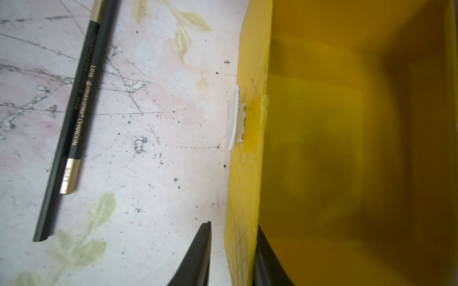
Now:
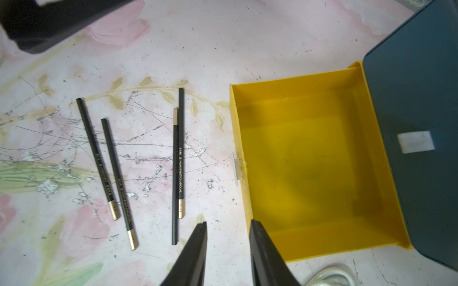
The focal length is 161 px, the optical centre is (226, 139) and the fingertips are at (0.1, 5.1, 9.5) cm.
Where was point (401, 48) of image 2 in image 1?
out of view
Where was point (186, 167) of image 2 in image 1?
[99, 106]
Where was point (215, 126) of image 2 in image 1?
[171, 51]
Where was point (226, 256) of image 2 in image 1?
[142, 272]
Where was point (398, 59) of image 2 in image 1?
out of view
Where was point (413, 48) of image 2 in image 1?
out of view
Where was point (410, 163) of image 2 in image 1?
out of view
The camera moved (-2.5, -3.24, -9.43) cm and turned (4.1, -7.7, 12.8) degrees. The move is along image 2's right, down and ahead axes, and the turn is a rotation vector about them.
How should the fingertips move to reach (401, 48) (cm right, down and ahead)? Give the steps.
In image 1: out of view, so can't triangulate
Estimated depth ≈ 14.1 cm
Right of the camera ≈ 15.4 cm
Down from the camera ≈ -7.5 cm
Offset = (right, down, depth) - fingertips = (15.4, -7.5, 14.1) - (0.1, 5.1, 9.5) = (15.3, -12.6, 4.6) cm
Between the fingers? no
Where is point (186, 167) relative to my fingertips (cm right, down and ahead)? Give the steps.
In image 1: (99, 106)
Lens distortion: small
Without the rotation = (99, 106) rotated by (-4.1, 7.7, -12.8) degrees = (129, 144)
Shift in x = 129 - 186 = -57 px
Pixels from centre = 129 - 226 = -97 px
Depth = (focal length × move right - pixels from centre × move ahead) / shift = (161 × (-2.5) - (-97) × (-9.43)) / (-57) = (-402.5 - 914.71) / (-57) = -1317.21 / (-57) = 23.1 cm
Right of the camera ≈ -5.9 cm
Down from the camera ≈ 3.8 cm
Offset = (right, down, depth) - fingertips = (-5.9, 3.8, 23.1) - (0.1, 5.1, 9.5) = (-6.0, -1.3, 13.6) cm
Between the fingers? no
